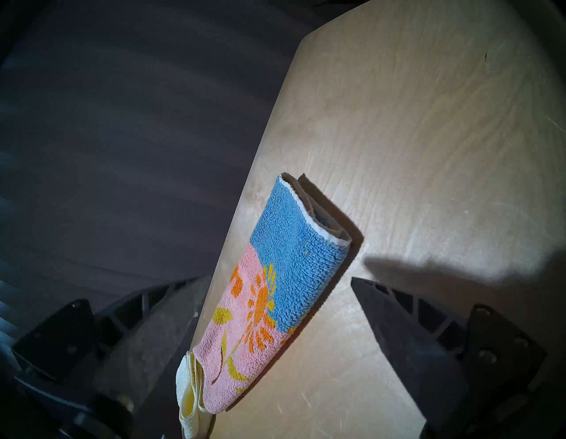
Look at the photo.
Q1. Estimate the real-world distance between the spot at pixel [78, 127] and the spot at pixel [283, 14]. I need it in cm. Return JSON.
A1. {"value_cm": 94.0}

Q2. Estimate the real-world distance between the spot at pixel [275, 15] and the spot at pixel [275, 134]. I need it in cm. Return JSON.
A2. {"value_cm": 74.0}

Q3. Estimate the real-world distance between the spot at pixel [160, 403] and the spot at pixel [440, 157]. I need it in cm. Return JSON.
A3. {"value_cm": 253.4}

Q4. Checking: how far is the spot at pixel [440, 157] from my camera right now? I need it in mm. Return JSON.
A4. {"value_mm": 127}

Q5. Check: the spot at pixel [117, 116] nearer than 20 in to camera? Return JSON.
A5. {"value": false}

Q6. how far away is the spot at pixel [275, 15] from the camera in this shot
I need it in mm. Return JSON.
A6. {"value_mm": 738}

